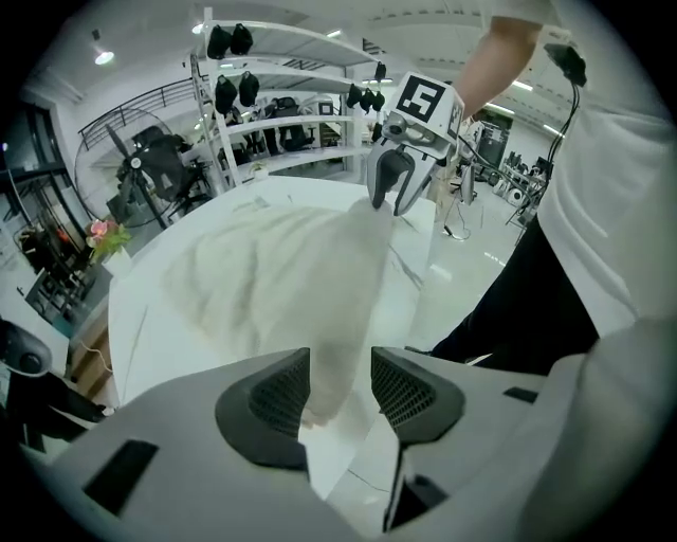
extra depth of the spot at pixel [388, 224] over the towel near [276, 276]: 7.6 centimetres
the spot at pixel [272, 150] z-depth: 212.7 centimetres
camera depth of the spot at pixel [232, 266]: 23.2 centimetres
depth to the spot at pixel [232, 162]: 88.6 centimetres
